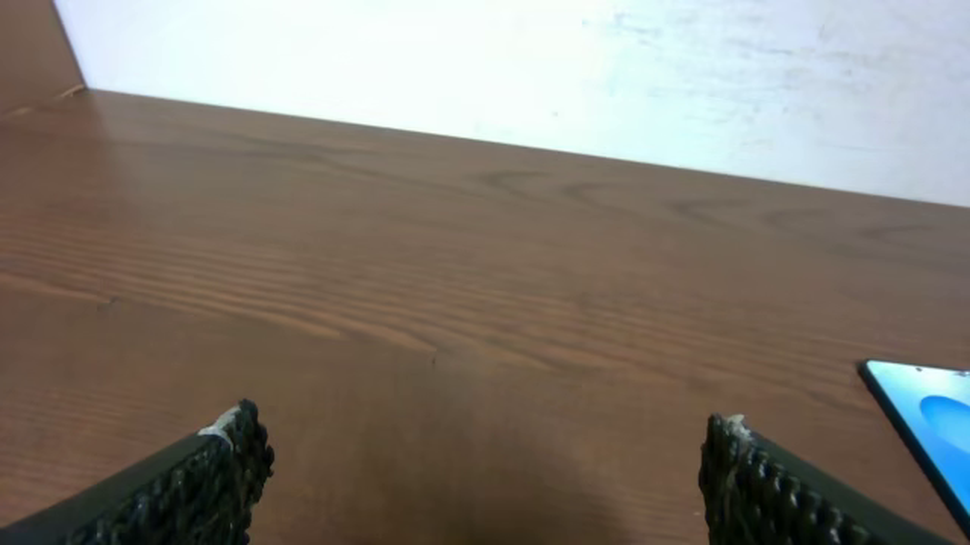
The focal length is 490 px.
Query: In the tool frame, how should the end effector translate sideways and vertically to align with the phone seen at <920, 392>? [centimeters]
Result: right by 27.6 cm, then down by 13.4 cm
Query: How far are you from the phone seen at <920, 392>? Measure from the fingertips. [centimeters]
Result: 35.3 cm
